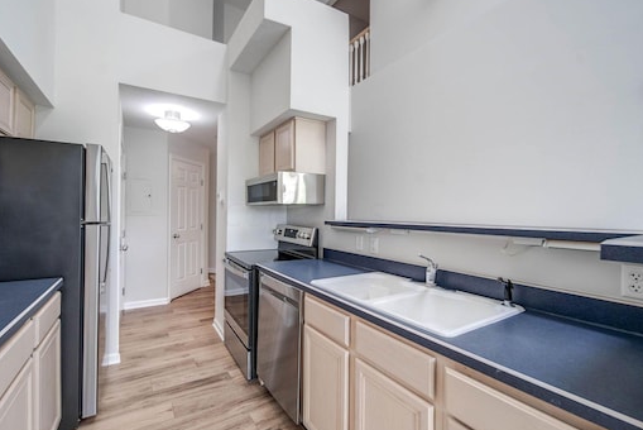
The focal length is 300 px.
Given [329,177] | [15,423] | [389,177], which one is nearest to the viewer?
[15,423]

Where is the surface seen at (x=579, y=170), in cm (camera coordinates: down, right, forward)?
(-18, 105, 129)

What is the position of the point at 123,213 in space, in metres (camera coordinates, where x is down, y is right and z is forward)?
(-0.02, -2.39, 3.39)

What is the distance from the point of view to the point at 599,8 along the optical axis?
4.10ft

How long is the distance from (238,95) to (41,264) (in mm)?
2202

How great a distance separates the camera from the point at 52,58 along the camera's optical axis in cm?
213

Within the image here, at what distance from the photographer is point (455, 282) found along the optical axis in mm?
1653

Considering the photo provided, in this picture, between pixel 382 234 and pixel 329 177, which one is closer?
pixel 382 234

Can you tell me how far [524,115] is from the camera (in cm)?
148

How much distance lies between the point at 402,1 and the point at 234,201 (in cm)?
221

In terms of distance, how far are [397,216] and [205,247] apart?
397 centimetres

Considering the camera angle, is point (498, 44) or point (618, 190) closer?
point (618, 190)

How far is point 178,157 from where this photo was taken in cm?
439

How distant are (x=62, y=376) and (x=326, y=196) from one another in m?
2.14

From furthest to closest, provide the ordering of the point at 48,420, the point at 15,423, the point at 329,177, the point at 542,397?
1. the point at 329,177
2. the point at 48,420
3. the point at 15,423
4. the point at 542,397

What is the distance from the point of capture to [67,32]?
2249mm

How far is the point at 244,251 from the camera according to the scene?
297 cm

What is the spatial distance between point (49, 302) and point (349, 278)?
5.32 feet

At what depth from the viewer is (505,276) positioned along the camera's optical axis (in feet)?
4.81

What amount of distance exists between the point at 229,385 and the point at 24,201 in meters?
1.79

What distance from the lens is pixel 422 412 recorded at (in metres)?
1.06

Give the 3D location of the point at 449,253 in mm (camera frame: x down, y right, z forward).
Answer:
(218, 706, 1718)

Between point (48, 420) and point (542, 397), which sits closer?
point (542, 397)
